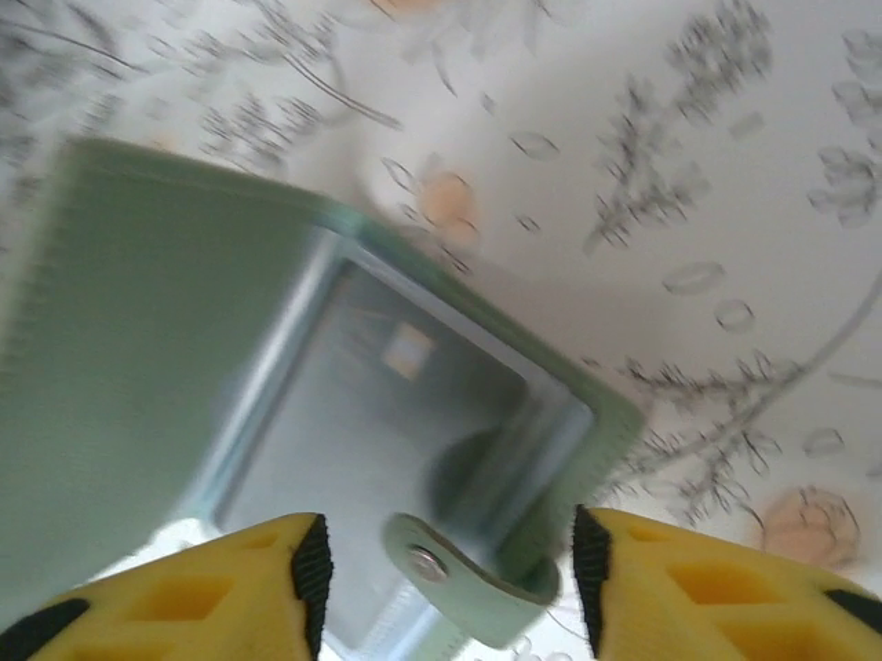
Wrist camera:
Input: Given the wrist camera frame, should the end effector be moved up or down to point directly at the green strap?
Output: down
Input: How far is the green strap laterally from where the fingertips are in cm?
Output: right by 0.9
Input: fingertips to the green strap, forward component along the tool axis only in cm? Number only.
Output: 0.9
